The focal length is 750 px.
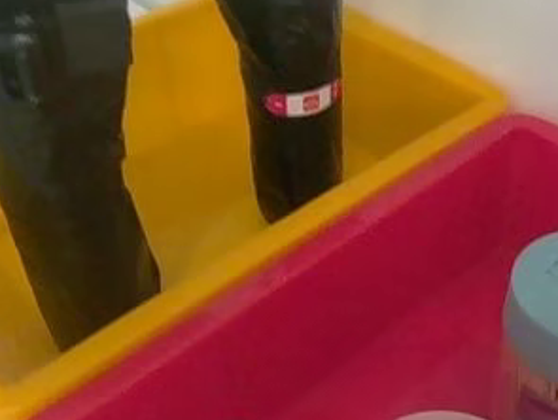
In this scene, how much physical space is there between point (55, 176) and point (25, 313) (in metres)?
0.11

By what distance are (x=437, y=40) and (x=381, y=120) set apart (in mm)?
48

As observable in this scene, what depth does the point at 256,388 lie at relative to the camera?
10.26 inches

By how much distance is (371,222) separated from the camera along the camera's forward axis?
0.27 metres

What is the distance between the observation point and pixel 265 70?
302 millimetres

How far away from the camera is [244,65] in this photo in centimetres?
30.8

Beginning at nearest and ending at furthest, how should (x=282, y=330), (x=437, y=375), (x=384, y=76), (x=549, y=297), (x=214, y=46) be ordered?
(x=549, y=297)
(x=282, y=330)
(x=437, y=375)
(x=384, y=76)
(x=214, y=46)

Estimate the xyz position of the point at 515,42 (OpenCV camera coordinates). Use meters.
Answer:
(0.102, -0.072, 0.319)

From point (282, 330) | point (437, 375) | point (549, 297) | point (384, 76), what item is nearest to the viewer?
point (549, 297)

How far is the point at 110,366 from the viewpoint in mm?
225

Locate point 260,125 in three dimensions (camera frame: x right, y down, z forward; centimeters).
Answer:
(-0.7, -3.5, 32.5)

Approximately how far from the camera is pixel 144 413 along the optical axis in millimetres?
228

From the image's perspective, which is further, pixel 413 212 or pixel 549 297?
pixel 413 212

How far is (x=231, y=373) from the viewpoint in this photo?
248 millimetres

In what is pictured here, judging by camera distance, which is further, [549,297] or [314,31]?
[314,31]

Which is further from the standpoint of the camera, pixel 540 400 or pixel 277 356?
pixel 277 356

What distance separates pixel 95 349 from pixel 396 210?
0.374ft

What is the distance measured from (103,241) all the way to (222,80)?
168 millimetres

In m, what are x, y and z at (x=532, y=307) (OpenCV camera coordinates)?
(0.073, 0.028, 0.208)

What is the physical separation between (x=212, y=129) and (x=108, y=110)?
0.574 feet

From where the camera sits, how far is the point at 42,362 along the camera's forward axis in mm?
312

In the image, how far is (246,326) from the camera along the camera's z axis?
242 millimetres

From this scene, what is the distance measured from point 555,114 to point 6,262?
0.835ft
